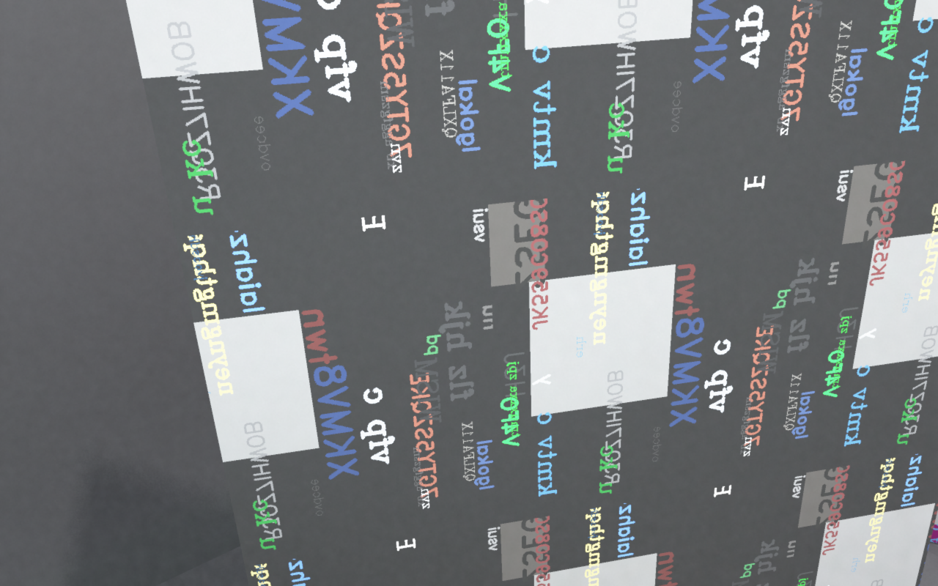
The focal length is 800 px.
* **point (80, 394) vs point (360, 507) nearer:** point (360, 507)
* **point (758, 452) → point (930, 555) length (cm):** 16.0
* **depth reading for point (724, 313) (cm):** 18.7
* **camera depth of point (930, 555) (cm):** 31.1
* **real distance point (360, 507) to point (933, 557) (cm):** 24.4
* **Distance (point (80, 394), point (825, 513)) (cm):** 29.6
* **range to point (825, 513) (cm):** 22.0
